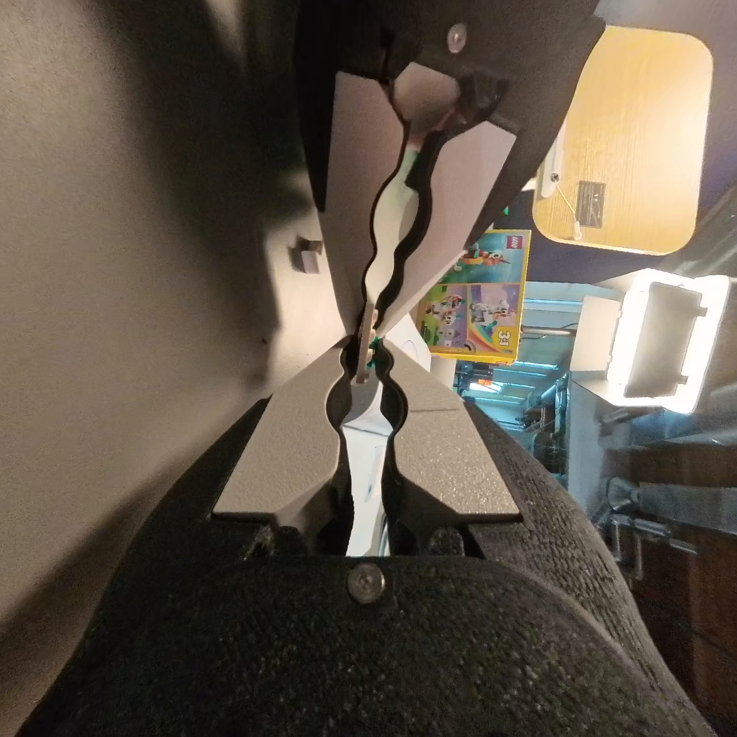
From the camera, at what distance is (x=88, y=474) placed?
0.242ft

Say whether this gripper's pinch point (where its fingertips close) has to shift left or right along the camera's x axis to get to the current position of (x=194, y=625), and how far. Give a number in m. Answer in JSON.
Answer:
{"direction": "left", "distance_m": 0.025}

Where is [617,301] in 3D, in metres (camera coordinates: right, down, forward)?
(0.561, -0.152, 0.697)

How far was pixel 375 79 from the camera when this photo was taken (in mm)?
97

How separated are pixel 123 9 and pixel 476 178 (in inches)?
4.16

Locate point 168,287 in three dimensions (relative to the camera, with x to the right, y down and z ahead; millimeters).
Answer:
(-57, -23, 87)

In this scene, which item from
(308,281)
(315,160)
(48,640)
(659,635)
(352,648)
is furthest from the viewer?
(659,635)

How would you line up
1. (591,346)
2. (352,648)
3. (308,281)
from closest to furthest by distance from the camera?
1. (352,648)
2. (308,281)
3. (591,346)

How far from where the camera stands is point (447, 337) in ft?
1.47

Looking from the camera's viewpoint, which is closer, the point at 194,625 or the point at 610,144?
the point at 194,625

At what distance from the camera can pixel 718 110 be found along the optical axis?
112.7 cm

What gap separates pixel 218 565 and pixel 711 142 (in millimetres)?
2035

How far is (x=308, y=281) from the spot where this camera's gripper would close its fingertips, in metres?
0.04

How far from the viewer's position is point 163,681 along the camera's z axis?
41 mm

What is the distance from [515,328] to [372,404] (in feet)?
0.96

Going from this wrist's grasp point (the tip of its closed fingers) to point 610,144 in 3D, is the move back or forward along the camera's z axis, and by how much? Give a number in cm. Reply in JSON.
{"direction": "forward", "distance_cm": 31.5}

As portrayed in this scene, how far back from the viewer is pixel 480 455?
7.7 centimetres

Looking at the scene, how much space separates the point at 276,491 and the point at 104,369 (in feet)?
0.17

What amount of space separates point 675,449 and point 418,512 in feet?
16.27

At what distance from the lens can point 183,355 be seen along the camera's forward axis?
0.10 m

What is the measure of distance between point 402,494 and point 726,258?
3998mm

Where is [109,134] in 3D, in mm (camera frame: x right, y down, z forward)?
(-58, -53, 70)

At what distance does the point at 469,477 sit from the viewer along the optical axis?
0.236ft

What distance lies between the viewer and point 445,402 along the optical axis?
95 millimetres

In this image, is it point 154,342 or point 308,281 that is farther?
point 308,281

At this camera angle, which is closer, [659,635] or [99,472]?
[99,472]

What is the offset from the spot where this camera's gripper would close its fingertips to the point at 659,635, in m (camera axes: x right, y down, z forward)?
(3.263, 3.001, 3.312)
